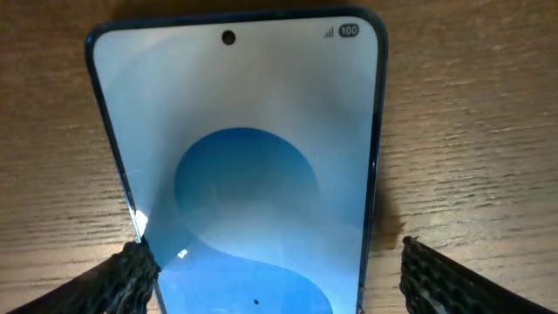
Please state the horizontal and vertical adjustment that aligns the gripper's axis with the phone @ (239, 95). Answer in cm. -> About 1.0 centimeters left and 5.4 centimeters up.
Give me the range from the camera to the phone @ (239, 95). Answer in cm. -> I'd say 7.5 centimeters.
